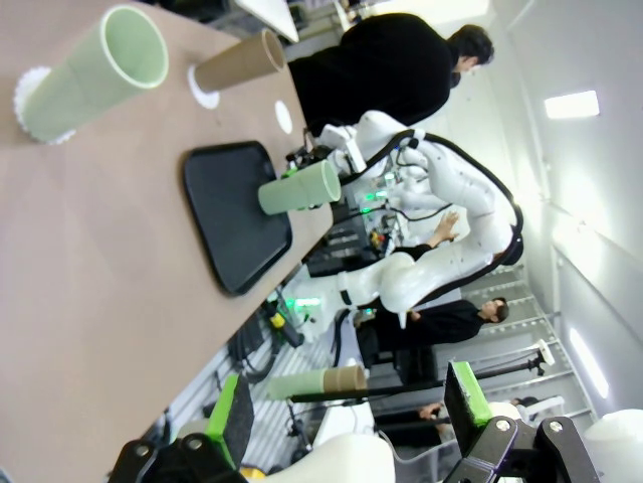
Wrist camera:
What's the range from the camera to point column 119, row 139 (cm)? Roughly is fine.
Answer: About 43 centimetres from the camera.
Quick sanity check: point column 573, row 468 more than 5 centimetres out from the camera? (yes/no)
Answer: Yes
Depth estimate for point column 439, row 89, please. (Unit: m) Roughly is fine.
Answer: It's roughly 1.17 metres from the lens.
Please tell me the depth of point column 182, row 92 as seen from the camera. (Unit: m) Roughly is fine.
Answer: Depth: 0.58 metres.
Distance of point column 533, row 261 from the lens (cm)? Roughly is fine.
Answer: 430 centimetres, roughly.
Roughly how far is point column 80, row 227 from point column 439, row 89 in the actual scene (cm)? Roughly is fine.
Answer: Roughly 120 centimetres.
